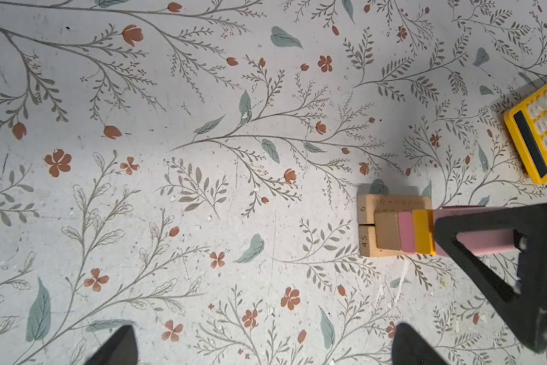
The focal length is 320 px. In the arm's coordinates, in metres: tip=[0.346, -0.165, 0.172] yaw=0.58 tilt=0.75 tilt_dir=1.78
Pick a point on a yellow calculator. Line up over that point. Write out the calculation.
Yellow calculator: pixel (540, 120)
Going straight down, the gripper lands at: (191, 279)
Offset right in the image: about 0.393 m
Offset up in the image: about 0.151 m
Image right, in the arm's axes = (cos(yaw), sin(yaw)) = (cos(0.58), sin(0.58)) = (0.836, 0.548)
Image up, in the arm's axes = (-sin(yaw), cos(yaw)) = (-0.548, 0.836)
Move = offset right * image right + offset up * image up = 0.393 * (0.836, 0.548) + 0.151 * (-0.548, 0.836) = (0.246, 0.342) m
New position = tip + move = (0.346, -0.165) + (0.246, 0.342) = (0.592, 0.177) m
Distance to move = sqrt(0.246^2 + 0.342^2) = 0.421 m
Lined up already (within 0.02 m)? 0.421 >= 0.02, so no
